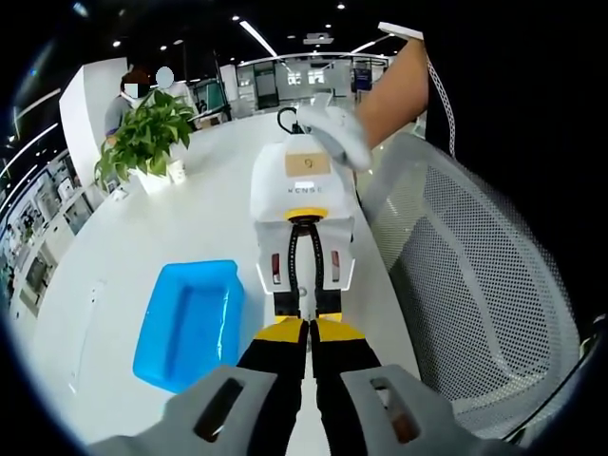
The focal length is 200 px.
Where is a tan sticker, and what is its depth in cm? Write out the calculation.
Position in the image: (298, 163)
Edges: (285, 165), (329, 163)
Size in the image = √((329 − 285)² + (165 − 163)²) = 44 px
Physical size ≈ 2.4 cm
Depth = focal length × physical size ÷ size in the image = 200 × 2.4 ÷ 44 = 10.9 cm
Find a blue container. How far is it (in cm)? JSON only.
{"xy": [188, 334], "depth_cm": 20.2}
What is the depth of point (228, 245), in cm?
32.6
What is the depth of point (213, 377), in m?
0.051
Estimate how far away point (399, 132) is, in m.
0.287
